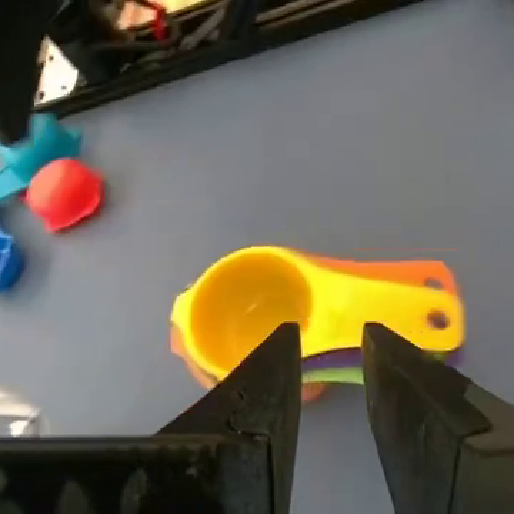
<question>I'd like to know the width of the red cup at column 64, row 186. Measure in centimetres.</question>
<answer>5.8 centimetres</answer>
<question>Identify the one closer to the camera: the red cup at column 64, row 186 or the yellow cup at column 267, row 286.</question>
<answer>the yellow cup</answer>
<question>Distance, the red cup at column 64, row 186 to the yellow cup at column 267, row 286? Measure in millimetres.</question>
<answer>228 millimetres</answer>
